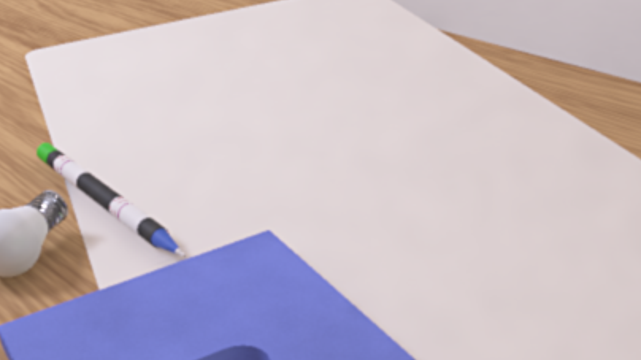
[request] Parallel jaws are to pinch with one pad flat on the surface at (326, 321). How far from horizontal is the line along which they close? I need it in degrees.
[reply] 90
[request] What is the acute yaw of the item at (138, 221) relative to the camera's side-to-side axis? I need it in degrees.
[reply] 51
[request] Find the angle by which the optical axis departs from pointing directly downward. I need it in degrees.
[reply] 62
